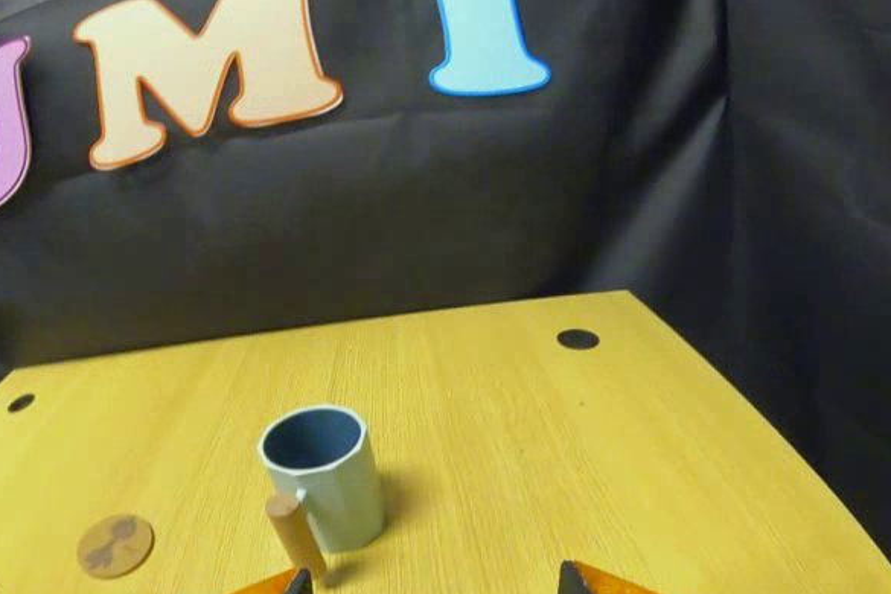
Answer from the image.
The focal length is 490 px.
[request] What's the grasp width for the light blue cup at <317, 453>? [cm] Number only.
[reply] 6.8
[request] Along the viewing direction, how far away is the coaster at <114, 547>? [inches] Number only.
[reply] 13.4
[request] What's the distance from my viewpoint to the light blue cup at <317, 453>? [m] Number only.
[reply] 0.380
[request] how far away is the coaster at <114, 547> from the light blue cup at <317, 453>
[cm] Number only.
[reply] 22.1
